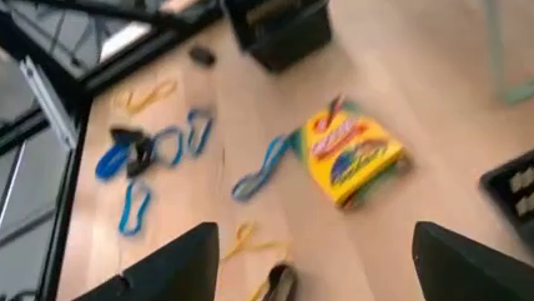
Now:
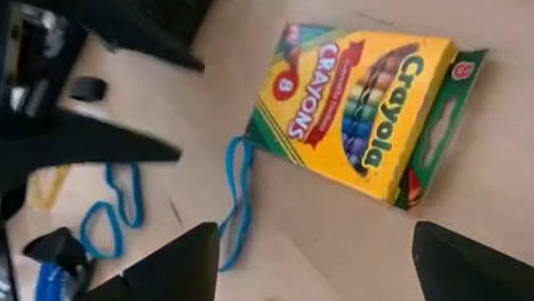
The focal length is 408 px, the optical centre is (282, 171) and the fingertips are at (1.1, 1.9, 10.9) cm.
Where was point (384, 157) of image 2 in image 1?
[345, 183]
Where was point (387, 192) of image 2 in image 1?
[338, 200]
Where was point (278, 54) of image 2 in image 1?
[327, 107]
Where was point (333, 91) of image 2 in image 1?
[343, 141]
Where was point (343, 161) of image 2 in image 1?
[327, 175]
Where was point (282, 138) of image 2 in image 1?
[305, 148]
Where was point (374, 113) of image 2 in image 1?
[354, 160]
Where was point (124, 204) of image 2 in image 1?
[192, 137]
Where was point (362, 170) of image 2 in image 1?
[333, 184]
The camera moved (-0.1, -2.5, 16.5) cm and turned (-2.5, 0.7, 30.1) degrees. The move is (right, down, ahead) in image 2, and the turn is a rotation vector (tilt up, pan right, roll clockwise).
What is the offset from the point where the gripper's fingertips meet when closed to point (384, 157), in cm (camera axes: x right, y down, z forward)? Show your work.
In image 1: (345, 183)
Lens distortion: small
Without the rotation = (345, 183) rotated by (2.5, -0.7, -30.1) degrees = (333, 134)
Parallax in x = 333 - 384 = -51 px
Pixels from centre = 333 - 282 = 51 px
Depth = (focal length · move right - pixels from centre · move ahead) / parallax = (408 · (-0.1) - 51 · 16.5) / (-51) = (-40.8 - 841.5) / (-51) = -882.3 / (-51) = 17.3 cm
Right of the camera = (x - centre x) · depth / focal length = (384 - 282) · 17.3 / 408 = 4.3 cm
Down from the camera = (y - centre y) · depth / focal length = (157 - 171) · 17.3 / 408 = -0.6 cm
Offset = (right, down, depth) - fingertips = (4.3, -0.6, 17.3) - (1.1, 1.9, 10.9) = (3.2, -2.5, 6.4) cm
Between the fingers? no
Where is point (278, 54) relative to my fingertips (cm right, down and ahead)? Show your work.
In image 1: (327, 107)
Lens distortion: small
Without the rotation = (327, 107) rotated by (2.5, -0.7, -30.1) degrees = (280, 77)
Parallax in y = 77 - 54 = 23 px
Pixels from centre = 77 - 171 = -94 px
Depth = (focal length · move down - pixels from centre · move ahead) / parallax = (408 · (-2.5) - (-94) · 16.5) / 23 = (-1020 - (-1551)) / 23 = 531 / 23 = 23.1 cm
Right of the camera = (x - centre x) · depth / focal length = (278 - 282) · 23.1 / 408 = -0.2 cm
Down from the camera = (y - centre y) · depth / focal length = (54 - 171) · 23.1 / 408 = -6.6 cm
Offset = (right, down, depth) - fingertips = (-0.2, -6.6, 23.1) - (1.1, 1.9, 10.9) = (-1.3, -8.5, 12.2) cm
Between the fingers? no
